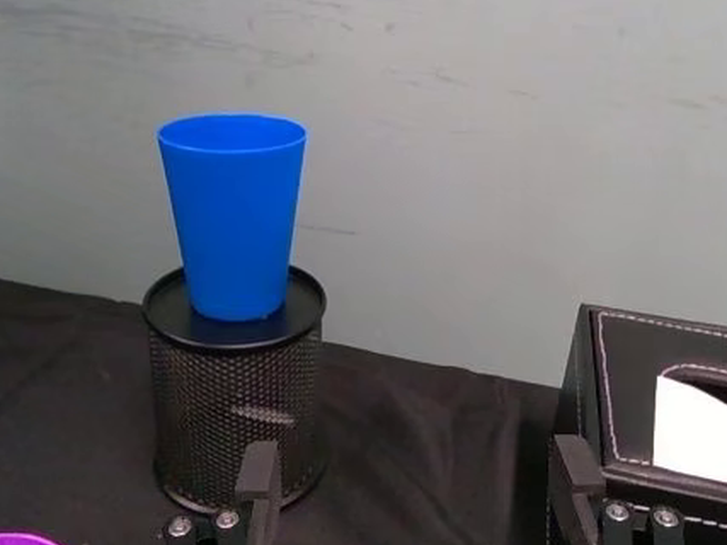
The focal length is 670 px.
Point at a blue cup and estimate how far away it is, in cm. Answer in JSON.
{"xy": [234, 167], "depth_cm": 26.1}
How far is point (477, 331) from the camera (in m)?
0.774
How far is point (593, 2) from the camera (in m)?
0.613
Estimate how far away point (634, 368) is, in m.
0.285
